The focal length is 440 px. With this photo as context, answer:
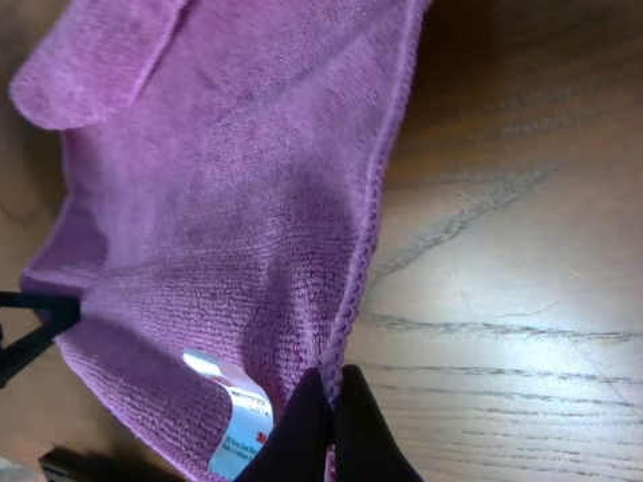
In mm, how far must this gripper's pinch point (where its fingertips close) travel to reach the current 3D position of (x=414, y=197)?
108

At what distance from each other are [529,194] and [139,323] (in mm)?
192

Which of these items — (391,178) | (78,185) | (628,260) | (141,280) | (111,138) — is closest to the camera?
(628,260)

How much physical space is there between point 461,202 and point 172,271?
14.3cm

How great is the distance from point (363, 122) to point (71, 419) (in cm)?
50.9

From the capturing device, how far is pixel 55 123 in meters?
0.277

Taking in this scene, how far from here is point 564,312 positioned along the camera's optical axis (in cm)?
16.1

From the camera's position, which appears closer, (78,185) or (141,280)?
(141,280)

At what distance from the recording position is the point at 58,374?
472 mm

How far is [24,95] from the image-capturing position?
0.871ft

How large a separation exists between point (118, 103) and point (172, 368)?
6.33 inches

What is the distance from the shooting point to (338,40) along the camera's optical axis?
0.173 metres

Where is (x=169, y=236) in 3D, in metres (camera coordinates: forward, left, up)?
(0.239, 0.083, 0.003)

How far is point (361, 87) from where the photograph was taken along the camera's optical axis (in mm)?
162

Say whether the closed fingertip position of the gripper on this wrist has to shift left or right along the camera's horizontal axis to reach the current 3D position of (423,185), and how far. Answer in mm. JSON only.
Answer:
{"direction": "right", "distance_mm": 40}

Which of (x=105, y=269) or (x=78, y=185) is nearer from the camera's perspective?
(x=105, y=269)

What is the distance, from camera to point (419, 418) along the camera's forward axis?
21.4 cm

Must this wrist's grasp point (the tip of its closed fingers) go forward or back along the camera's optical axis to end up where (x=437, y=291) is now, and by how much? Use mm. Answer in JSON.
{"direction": "forward", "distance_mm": 93}

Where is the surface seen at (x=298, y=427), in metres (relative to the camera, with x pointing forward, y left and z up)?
(0.066, 0.004, -0.028)

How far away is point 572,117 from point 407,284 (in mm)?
93

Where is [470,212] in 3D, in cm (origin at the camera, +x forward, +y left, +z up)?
(17.0, -5.9, 1.1)

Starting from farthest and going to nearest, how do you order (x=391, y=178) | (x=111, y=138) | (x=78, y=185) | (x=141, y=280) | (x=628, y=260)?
(x=78, y=185)
(x=111, y=138)
(x=141, y=280)
(x=391, y=178)
(x=628, y=260)

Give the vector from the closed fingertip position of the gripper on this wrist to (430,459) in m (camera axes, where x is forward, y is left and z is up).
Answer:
(0.123, -0.054, -0.076)

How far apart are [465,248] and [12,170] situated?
0.399 meters

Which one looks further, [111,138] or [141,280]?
[111,138]

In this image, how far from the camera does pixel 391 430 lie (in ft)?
0.743

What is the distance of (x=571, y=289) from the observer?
0.516 ft
